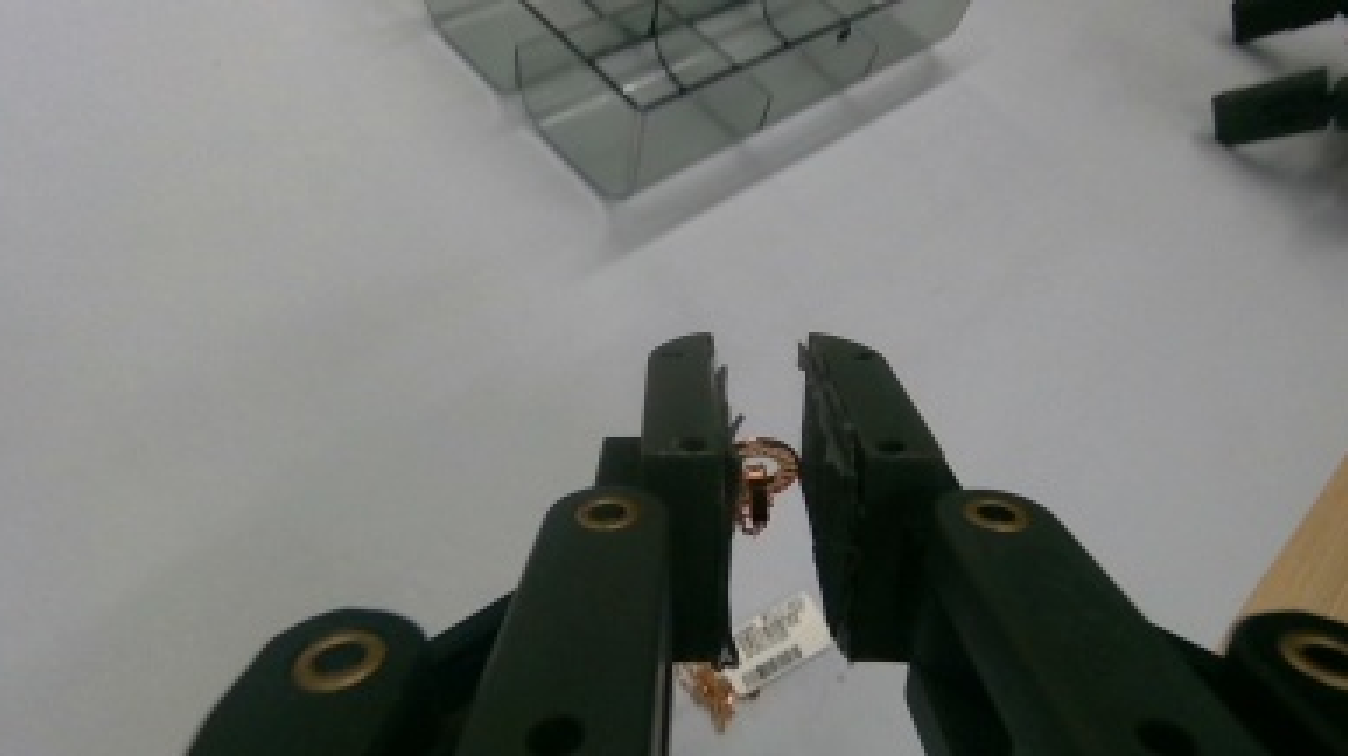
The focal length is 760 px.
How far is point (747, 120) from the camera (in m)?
0.285
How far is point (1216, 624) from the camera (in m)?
0.224
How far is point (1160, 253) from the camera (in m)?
0.302
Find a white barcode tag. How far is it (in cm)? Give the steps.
Location: (786, 638)
Edge pixels: (757, 619), (787, 670)
Size in the image = sqrt((787 - 757)^2 + (670 - 619)^2) = 59 px
Actual size: about 1.5 cm
Depth = focal length * actual size / size in the image = 760 * 1.5 / 59 = 19.3 cm
